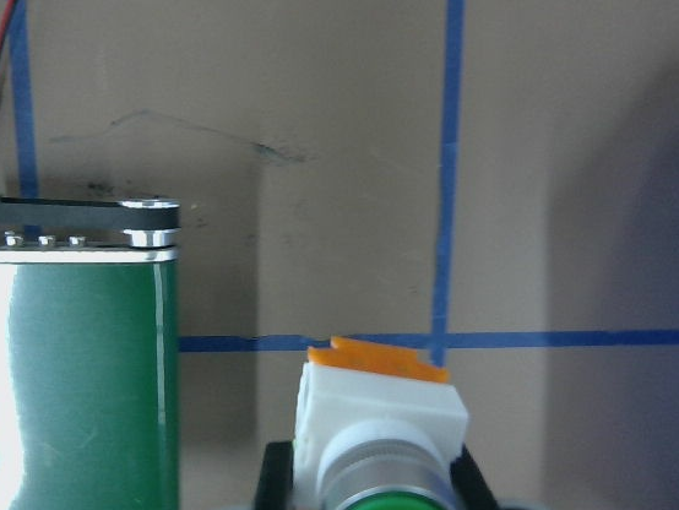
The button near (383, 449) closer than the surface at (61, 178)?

Yes

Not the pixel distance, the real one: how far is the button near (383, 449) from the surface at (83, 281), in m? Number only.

0.180

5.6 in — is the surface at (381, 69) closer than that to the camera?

No

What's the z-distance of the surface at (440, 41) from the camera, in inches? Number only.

12.6

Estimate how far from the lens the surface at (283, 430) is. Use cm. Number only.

35.5

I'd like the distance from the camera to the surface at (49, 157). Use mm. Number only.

313

